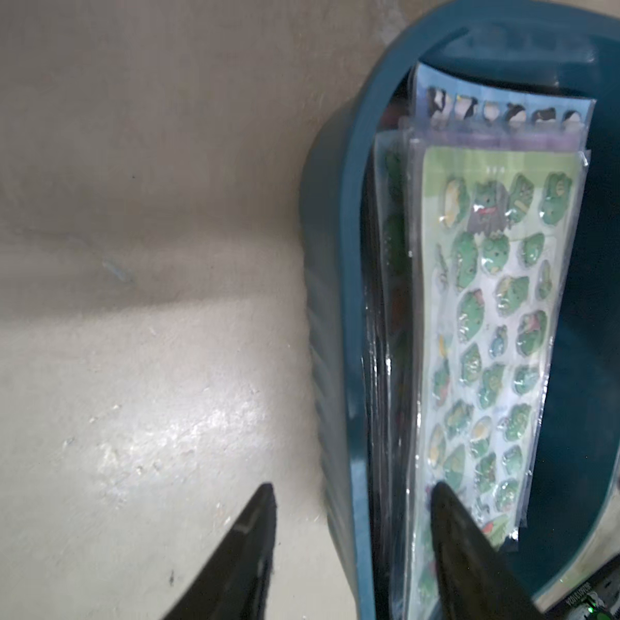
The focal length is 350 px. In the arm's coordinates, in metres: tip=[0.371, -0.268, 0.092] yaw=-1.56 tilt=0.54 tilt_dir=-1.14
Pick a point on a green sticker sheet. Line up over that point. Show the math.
Green sticker sheet: at (494, 207)
Where the gripper would land: (280, 384)
Error right in the picture ≈ 0.064 m
Error up in the picture ≈ 0.071 m
Picture right, in the arm's axes = (cos(yaw), sin(yaw)) = (cos(-1.56), sin(-1.56)) = (0.011, -1.000)
Picture up, in the arm's axes = (-sin(yaw), cos(yaw)) = (1.000, 0.011)
Move = error right × picture right + error up × picture up = 0.064 × (0.011, -1.000) + 0.071 × (1.000, 0.011) = (0.072, -0.063) m
New position = tip + move = (0.371, -0.268) + (0.072, -0.063) = (0.443, -0.331) m
Distance to move = √(0.072² + (-0.063)²) = 0.096 m
Lined up before the move (within 0.02 m)? 0.096 ≥ 0.02, so no
